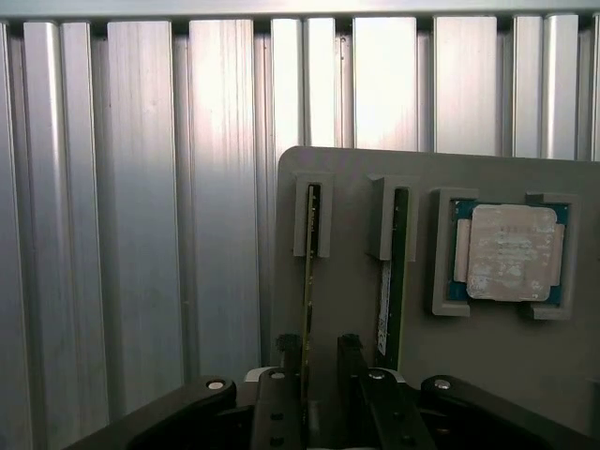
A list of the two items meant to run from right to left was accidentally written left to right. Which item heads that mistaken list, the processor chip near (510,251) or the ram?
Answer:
the ram
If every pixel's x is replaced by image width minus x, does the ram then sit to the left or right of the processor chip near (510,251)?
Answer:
right
